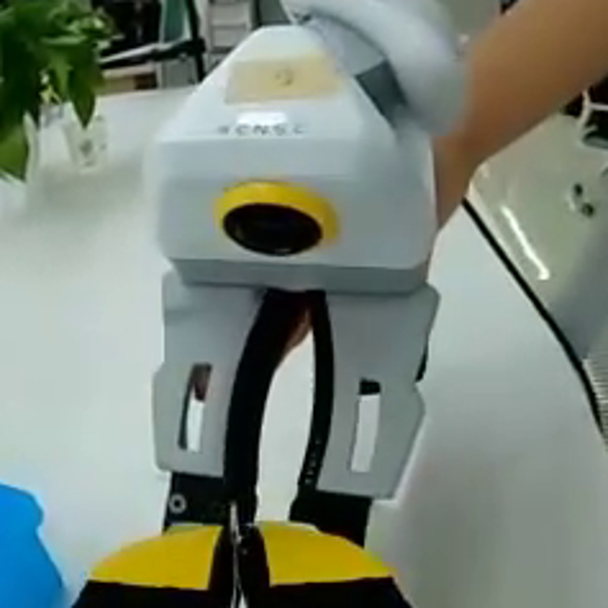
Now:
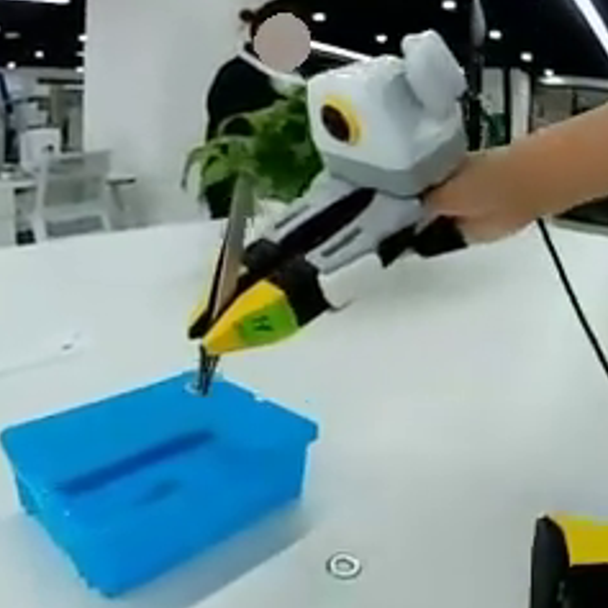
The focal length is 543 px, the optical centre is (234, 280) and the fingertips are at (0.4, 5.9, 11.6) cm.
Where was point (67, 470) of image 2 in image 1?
out of view
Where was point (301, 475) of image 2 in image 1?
[52, 570]
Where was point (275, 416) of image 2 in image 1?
out of view
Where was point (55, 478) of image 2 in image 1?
out of view
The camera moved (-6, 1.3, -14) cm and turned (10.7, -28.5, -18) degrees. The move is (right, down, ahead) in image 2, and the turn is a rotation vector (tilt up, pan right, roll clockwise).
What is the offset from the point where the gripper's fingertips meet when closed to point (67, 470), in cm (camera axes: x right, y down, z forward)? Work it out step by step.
Same point in image 1: out of view, so can't triangulate
Estimated depth: about 33.3 cm
Right of the camera: about -11.0 cm
Down from the camera: about 12.6 cm
From the fingertips = (right, down, depth) - fingertips = (-11.0, 12.6, 33.3) - (0.4, 5.9, 11.6) = (-11.4, 6.7, 21.7) cm
Is that point where the fingertips would close? no
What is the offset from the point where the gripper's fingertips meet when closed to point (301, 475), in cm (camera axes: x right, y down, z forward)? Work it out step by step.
Same point in image 1: (52, 570)
Lens distortion: significant, but it mostly cancels in the depth
With the camera's turn undone = (52, 570) rotated by (-10.7, 28.5, 18) degrees = (222, 651)
Parallax in y = 651 - 475 = 176 px
Pixels from centre = 651 - 280 = 371 px
Depth = (focal length * move down - pixels from centre * move ahead) / parallax = (543 * 1.3 - 371 * (-14)) / 176 = (705.9 - (-5194)) / 176 = 5899.9 / 176 = 33.5 cm
Right of the camera: about 4.4 cm
Down from the camera: about 12.7 cm
From the fingertips = (right, down, depth) - fingertips = (4.4, 12.7, 33.5) - (0.4, 5.9, 11.6) = (4.0, 6.8, 21.9) cm
Is that point where the fingertips would close? no
